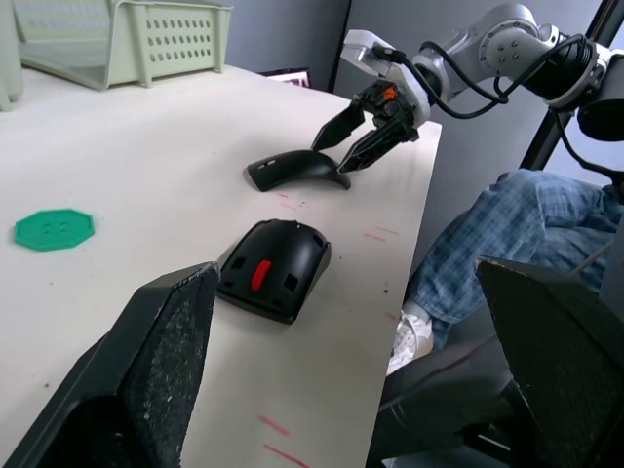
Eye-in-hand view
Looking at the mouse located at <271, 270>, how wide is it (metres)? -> 0.057 m, roughly.
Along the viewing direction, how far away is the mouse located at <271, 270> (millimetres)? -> Roughly 235 mm.
